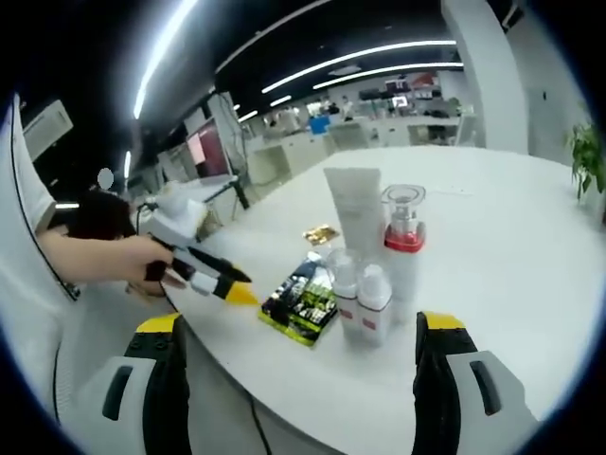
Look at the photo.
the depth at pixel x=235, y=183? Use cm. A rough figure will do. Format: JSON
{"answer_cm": 69}
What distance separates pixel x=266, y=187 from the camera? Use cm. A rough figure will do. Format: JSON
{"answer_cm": 344}
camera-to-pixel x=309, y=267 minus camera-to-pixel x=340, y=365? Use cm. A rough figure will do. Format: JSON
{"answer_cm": 17}
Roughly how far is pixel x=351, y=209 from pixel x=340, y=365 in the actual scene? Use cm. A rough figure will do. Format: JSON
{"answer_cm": 18}
